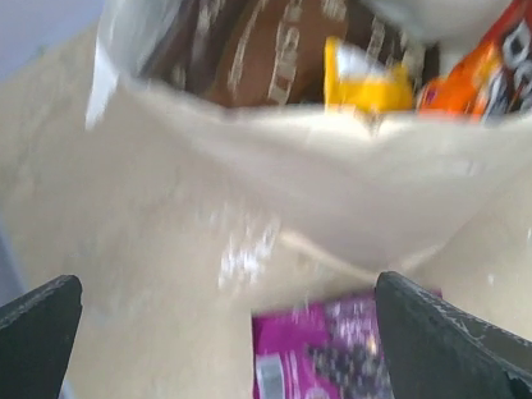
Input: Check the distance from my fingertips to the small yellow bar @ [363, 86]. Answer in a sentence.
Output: From the fingertips, the distance to the small yellow bar @ [363, 86] comes to 22.9 cm.
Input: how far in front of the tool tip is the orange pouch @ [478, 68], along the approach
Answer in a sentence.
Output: Moving straight along its axis, the tool tip reaches the level of the orange pouch @ [478, 68] after 22.0 cm.
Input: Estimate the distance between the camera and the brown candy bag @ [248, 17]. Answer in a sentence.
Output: The brown candy bag @ [248, 17] appears at a camera distance of 32.2 cm.
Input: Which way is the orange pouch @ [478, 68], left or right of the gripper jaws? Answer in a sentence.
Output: In the photo, the orange pouch @ [478, 68] is found to the right of the gripper.
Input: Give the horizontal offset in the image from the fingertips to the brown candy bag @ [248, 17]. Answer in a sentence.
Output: The lateral shift required before the jaws line up with the brown candy bag @ [248, 17] is 0.6 cm right.
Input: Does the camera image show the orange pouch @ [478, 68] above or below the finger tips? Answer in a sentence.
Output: In the camera image, the orange pouch @ [478, 68] is above the finger tips.
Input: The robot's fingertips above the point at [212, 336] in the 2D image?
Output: Yes.
